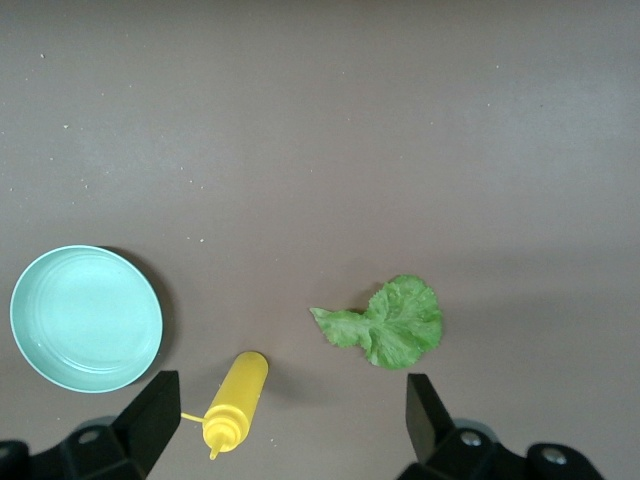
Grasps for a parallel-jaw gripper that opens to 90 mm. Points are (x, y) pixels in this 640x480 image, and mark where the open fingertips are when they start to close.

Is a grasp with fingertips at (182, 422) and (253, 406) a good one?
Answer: No

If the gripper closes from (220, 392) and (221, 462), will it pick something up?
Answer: Yes

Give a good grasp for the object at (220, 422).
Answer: [[189, 439], [257, 414]]

